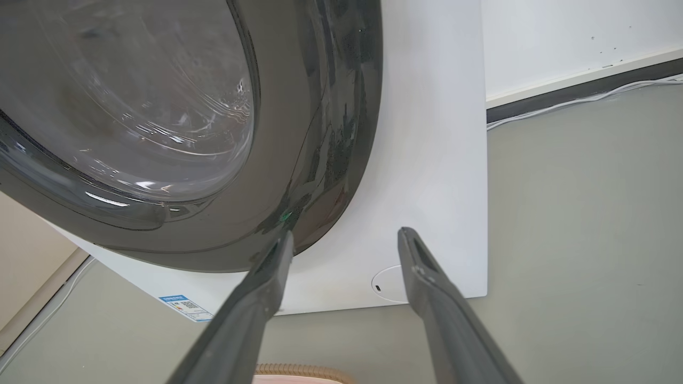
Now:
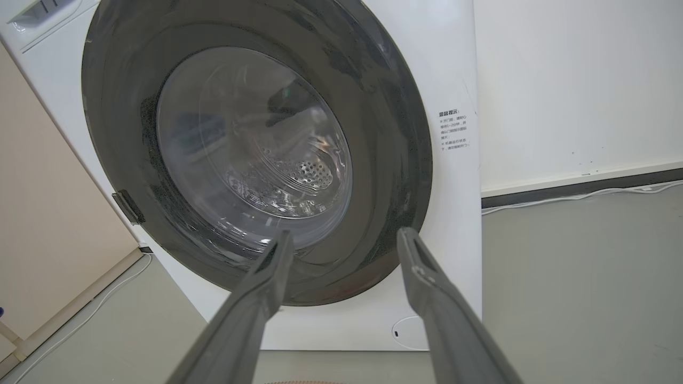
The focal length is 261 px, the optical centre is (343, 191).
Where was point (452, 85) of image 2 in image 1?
out of view
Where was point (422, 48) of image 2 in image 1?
out of view
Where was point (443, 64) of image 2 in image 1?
out of view
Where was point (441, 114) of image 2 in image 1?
out of view
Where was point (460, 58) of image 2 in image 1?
out of view
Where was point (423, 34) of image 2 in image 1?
out of view
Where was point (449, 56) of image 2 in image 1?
out of view
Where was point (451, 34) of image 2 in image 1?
out of view
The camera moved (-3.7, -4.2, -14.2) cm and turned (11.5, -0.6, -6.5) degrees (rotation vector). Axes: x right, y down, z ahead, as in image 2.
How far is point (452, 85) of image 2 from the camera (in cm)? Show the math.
Match in image 1: out of view, so can't triangulate
Estimated depth ~ 25.4 cm
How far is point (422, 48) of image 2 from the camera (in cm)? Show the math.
Match in image 1: out of view, so can't triangulate
Estimated depth ~ 24.3 cm
